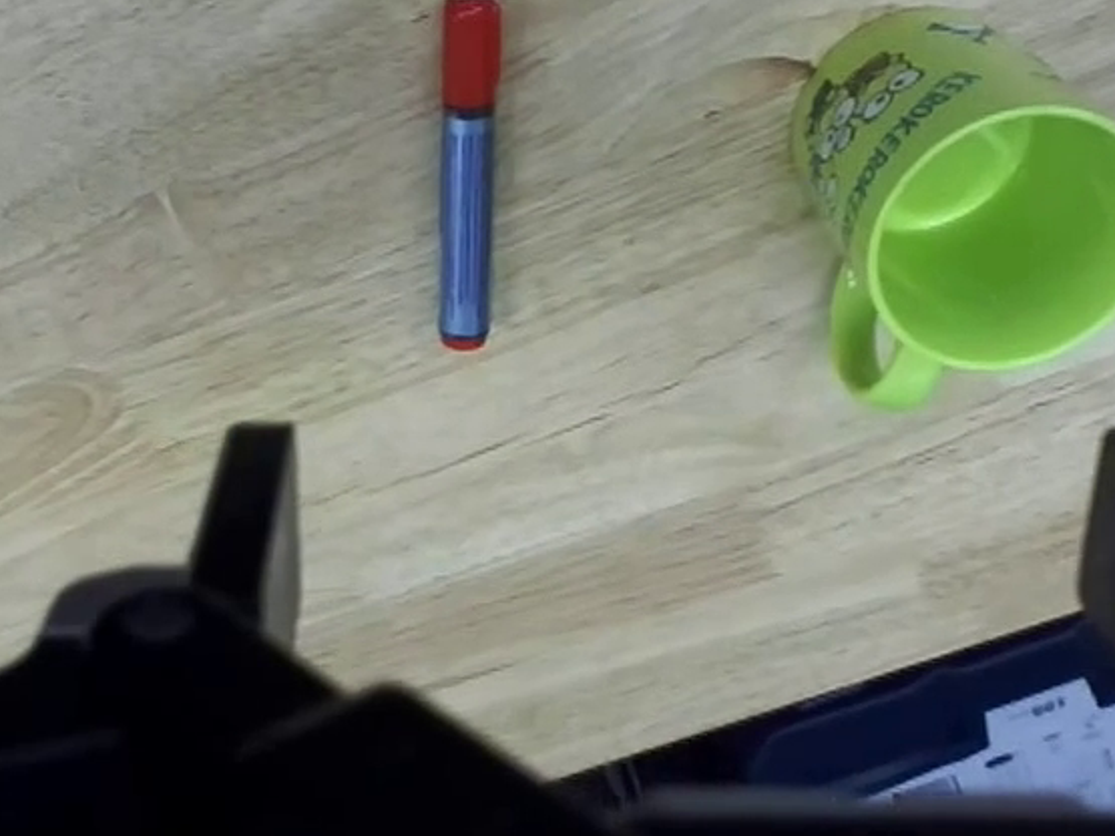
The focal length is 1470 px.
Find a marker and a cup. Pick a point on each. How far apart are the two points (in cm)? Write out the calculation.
Marker: pixel (467, 9), depth ~ 47.3 cm
Cup: pixel (985, 183), depth ~ 50.5 cm
Difference across the image ~ 18.6 cm
Depth difference = 50.5 - 47.3 = 3.2 cm
Straight-line distance = sqrt(difference across the image**2 + depth difference**2) = sqrt(18.6**2 + 3.2**2) = 18.9 cm
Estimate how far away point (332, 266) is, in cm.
53.1
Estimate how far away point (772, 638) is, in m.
0.624
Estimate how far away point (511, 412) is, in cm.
56.4
